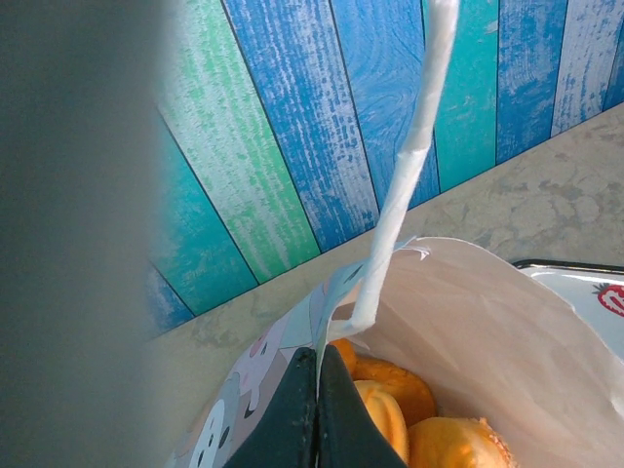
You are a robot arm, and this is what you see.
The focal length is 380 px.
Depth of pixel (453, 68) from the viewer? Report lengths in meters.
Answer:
Approximately 0.440 m
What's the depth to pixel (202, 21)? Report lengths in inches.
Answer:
Approximately 12.9 in
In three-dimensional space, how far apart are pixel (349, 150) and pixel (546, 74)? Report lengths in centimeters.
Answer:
Approximately 28.5 cm
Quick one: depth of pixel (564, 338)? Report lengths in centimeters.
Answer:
Approximately 16.6 cm
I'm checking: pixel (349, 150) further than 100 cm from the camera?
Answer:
No
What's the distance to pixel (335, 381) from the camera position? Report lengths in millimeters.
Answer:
Approximately 73 mm
